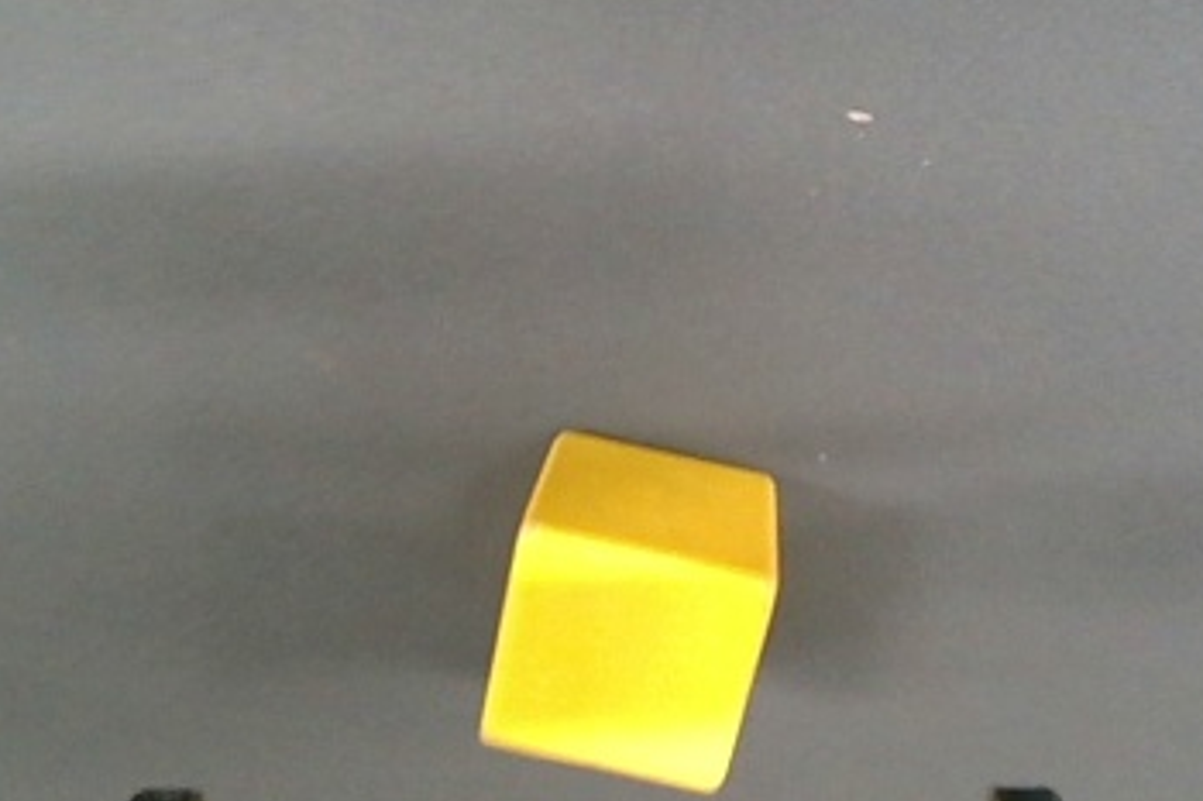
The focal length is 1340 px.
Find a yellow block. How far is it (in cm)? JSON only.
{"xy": [644, 558], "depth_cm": 23.9}
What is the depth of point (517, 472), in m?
0.298
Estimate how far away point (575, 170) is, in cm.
27.7
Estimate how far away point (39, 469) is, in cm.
30.3
